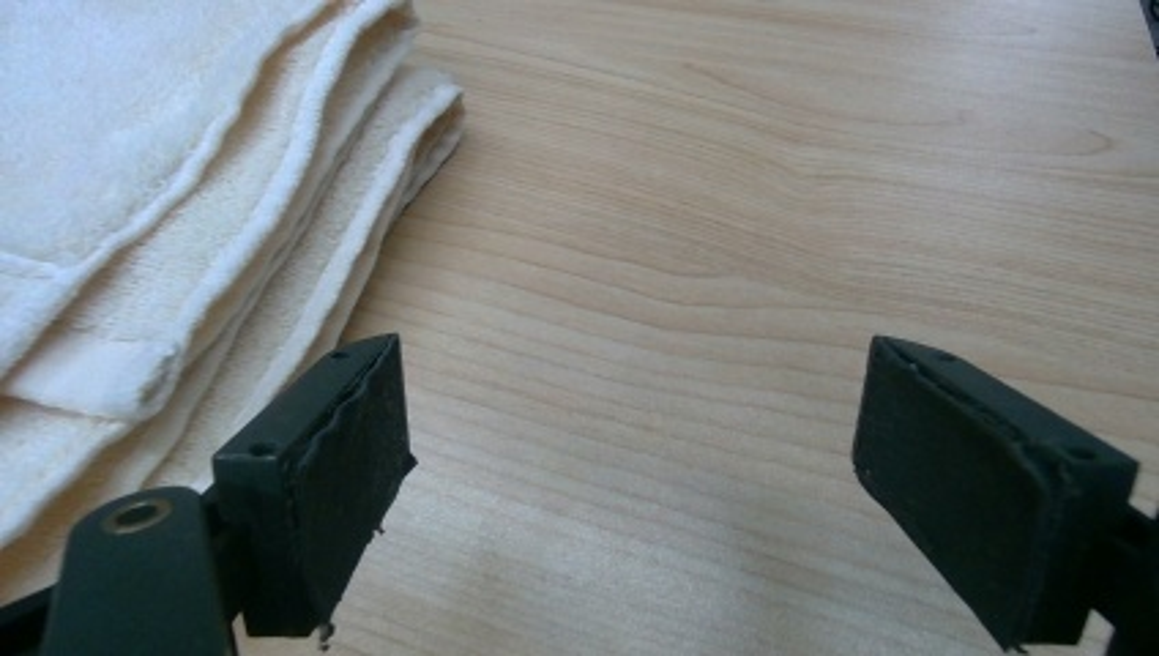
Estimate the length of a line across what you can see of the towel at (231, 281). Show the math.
Physical size ≈ 12.9 cm
Edge pixels: (62, 489), (404, 69)
Size in the image = √((404 − 62)² + (489 − 69)²) = 542 px
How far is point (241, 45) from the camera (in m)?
0.148
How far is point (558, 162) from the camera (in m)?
0.190
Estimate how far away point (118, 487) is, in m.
0.111
